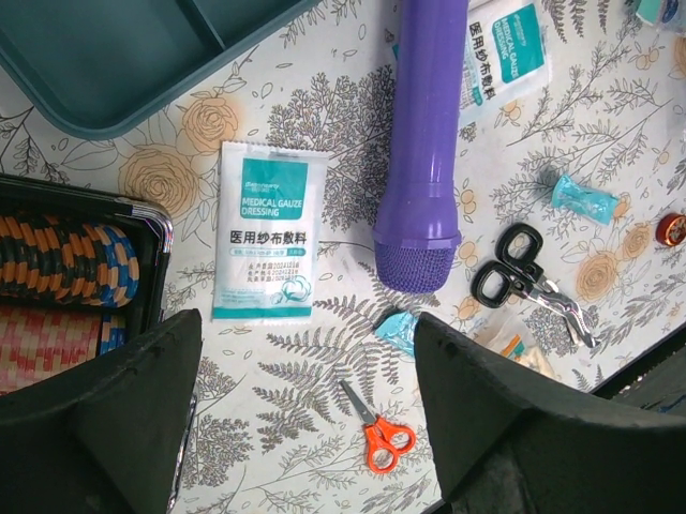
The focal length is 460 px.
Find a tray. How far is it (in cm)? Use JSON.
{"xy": [102, 59], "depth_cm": 20.8}
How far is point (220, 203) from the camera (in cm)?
24.5
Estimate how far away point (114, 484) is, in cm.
8.3
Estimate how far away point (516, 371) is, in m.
0.094
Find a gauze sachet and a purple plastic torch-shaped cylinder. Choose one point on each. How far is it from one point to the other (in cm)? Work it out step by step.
Gauze sachet: at (272, 177), depth ≈ 24.8 cm
Purple plastic torch-shaped cylinder: at (417, 235), depth ≈ 24.0 cm
Gap in the image plane ≈ 8.2 cm
Depth gap = 24.8 − 24.0 = 0.8 cm
Total distance = √(gap in the image plane² + depth gap²) = √(8.2² + 0.8²) = 8.2 cm
